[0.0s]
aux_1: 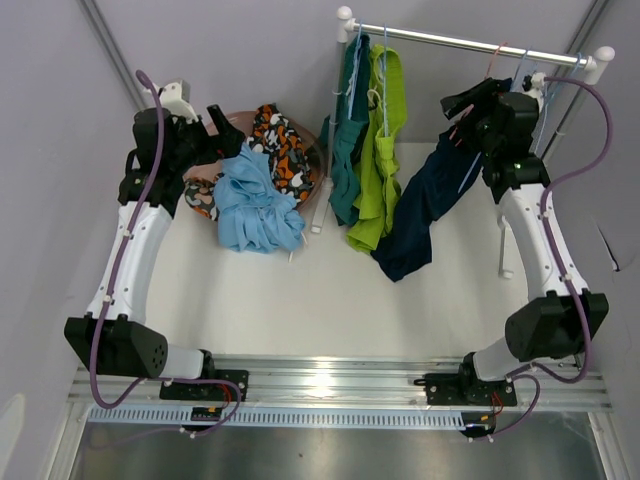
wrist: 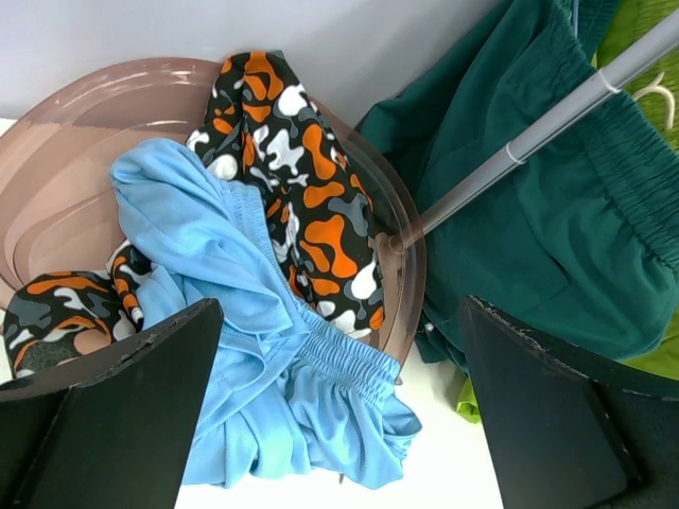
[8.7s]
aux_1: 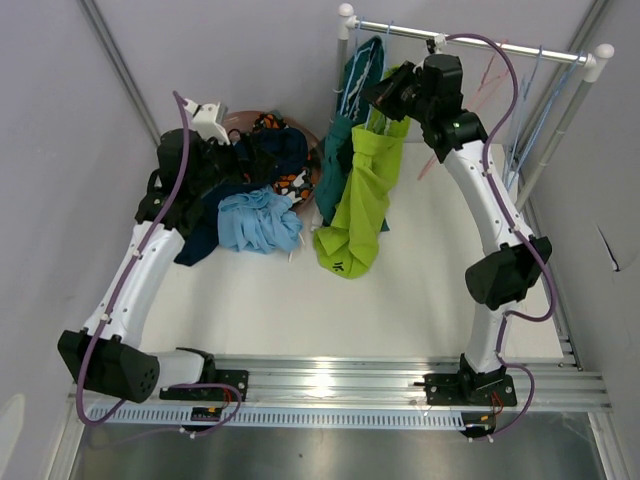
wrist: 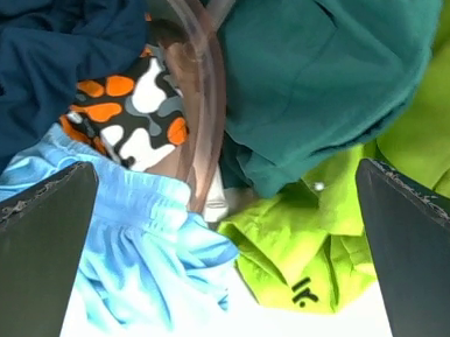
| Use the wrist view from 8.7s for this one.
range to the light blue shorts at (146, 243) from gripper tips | 19 cm |
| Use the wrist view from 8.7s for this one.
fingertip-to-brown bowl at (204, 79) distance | 29 cm |
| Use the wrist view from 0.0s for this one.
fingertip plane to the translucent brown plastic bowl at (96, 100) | 30 cm |
